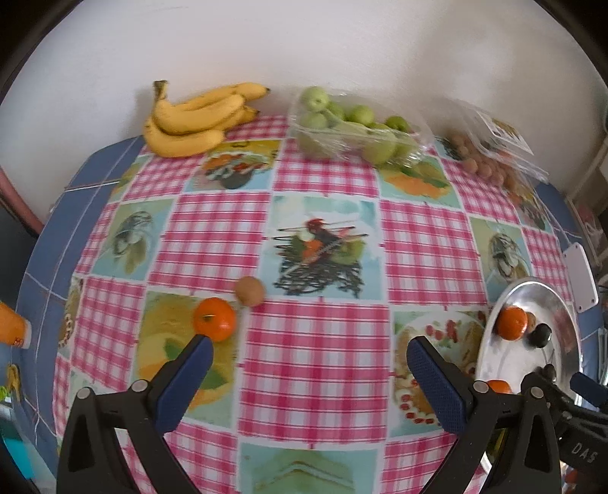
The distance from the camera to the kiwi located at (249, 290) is 18.8 cm.
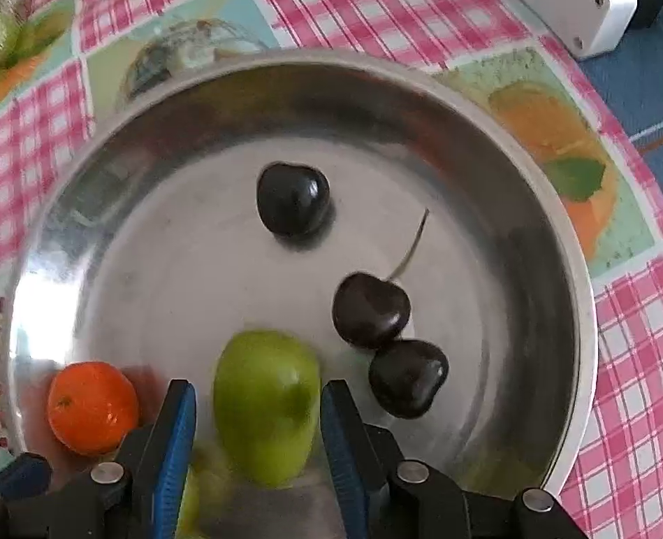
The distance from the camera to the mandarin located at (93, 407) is 13.7 cm.
